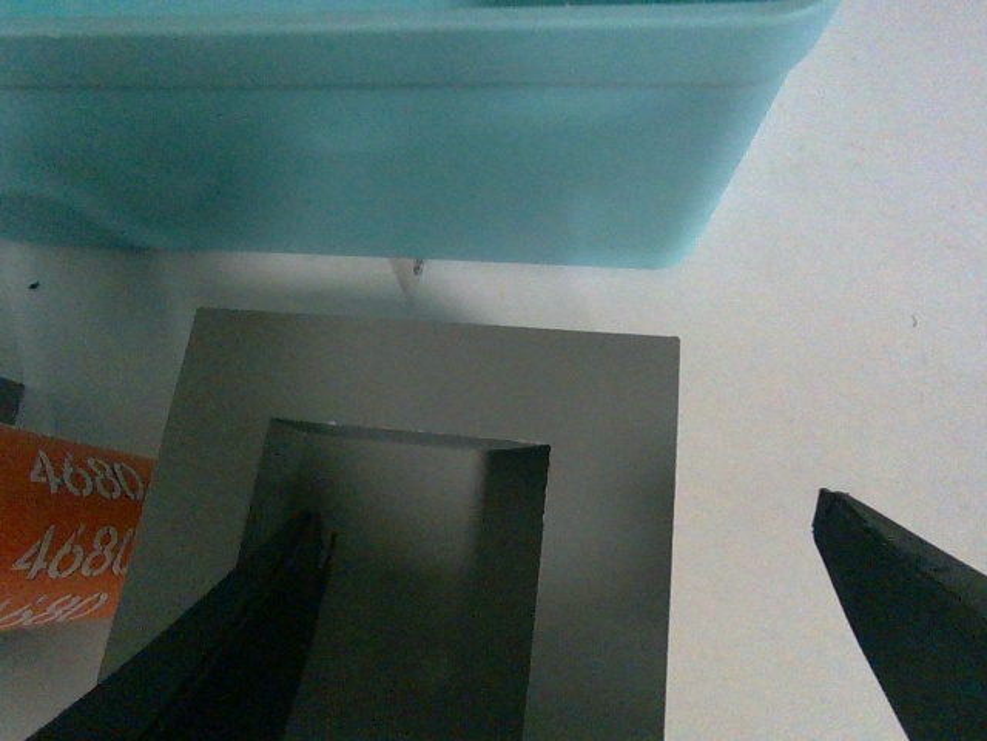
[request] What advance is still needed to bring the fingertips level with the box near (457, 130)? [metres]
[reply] 0.053 metres forward.
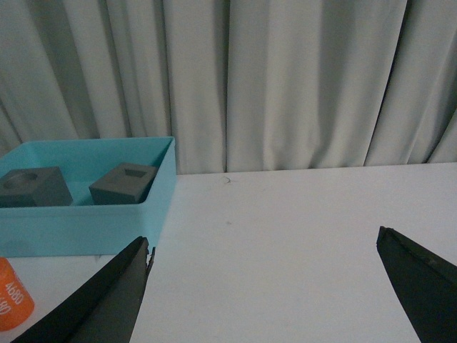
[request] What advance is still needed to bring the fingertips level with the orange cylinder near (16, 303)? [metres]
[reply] 0.141 metres forward.
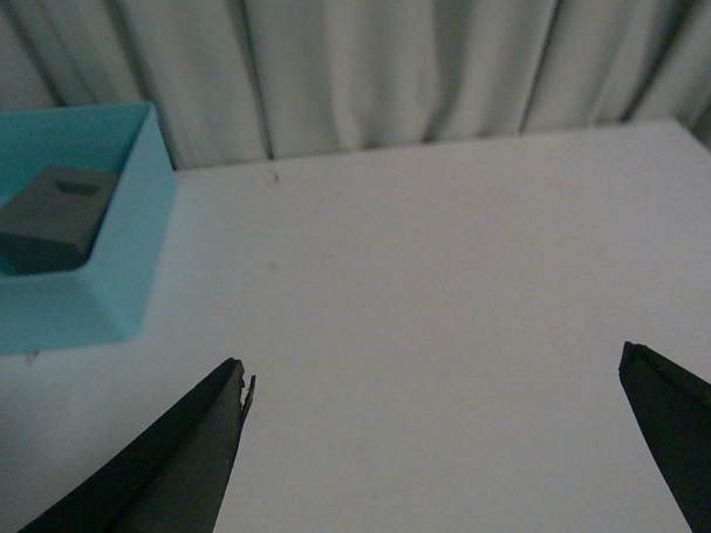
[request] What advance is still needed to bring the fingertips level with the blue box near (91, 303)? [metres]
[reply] 0.211 metres forward.
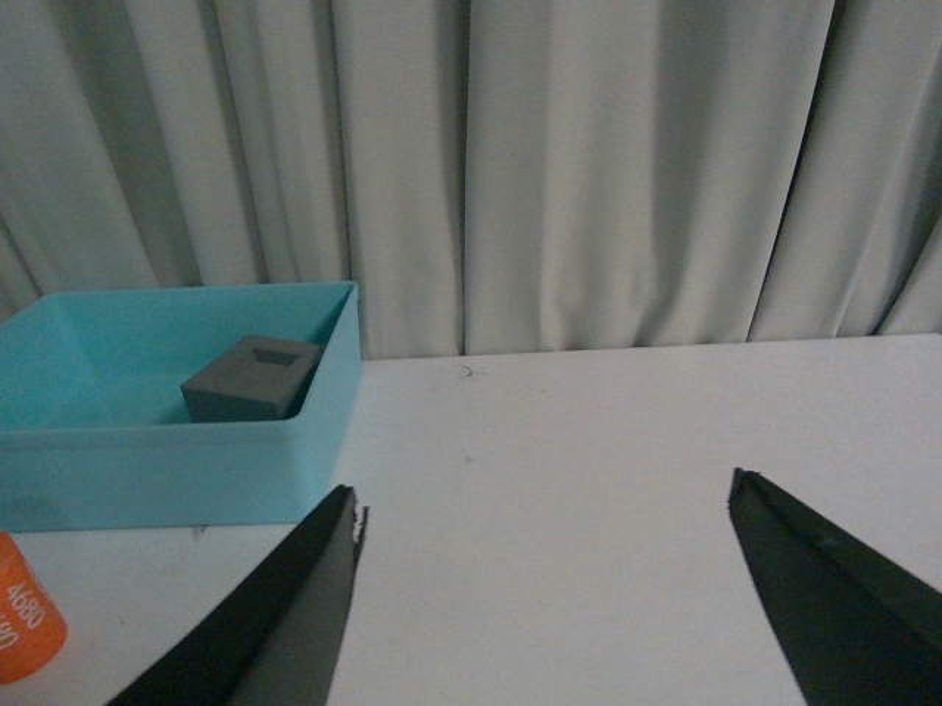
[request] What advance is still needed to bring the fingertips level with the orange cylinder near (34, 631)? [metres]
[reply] 0.139 metres forward.
